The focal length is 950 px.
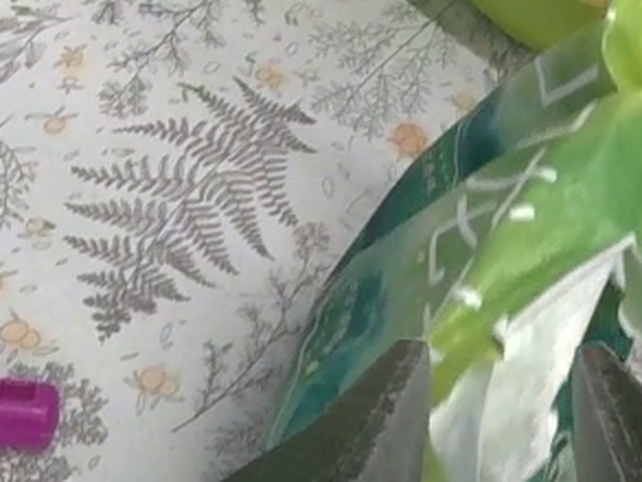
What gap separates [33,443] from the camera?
390 millimetres

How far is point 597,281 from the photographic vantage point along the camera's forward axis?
0.25m

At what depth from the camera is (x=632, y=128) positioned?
0.27 metres

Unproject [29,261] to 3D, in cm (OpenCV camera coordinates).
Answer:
(-12.3, 0.9, 44.5)

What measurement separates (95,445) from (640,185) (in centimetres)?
24.8

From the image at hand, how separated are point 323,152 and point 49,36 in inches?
5.84

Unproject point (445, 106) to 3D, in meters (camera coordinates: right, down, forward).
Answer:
(0.071, -0.075, 0.522)

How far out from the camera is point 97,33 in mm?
516

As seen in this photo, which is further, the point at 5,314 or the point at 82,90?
the point at 82,90

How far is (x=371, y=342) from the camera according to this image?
26.1cm

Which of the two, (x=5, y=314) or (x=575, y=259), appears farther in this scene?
(x=5, y=314)

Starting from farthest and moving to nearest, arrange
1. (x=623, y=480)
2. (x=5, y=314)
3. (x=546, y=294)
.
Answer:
1. (x=5, y=314)
2. (x=546, y=294)
3. (x=623, y=480)

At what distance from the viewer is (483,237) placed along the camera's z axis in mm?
243

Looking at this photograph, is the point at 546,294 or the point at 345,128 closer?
the point at 546,294

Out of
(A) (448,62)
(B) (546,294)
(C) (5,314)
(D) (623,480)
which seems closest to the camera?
(D) (623,480)

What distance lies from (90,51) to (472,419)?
351 millimetres

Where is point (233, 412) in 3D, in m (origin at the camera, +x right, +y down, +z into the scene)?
(-0.035, 0.074, 0.419)

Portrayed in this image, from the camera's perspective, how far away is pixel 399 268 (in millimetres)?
269

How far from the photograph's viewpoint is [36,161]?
47.2 cm

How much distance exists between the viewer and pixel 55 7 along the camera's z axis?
52.1 centimetres

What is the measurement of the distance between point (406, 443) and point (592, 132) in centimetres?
16.2

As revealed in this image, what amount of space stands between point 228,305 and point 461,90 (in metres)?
0.19

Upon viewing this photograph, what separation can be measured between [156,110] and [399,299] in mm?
271
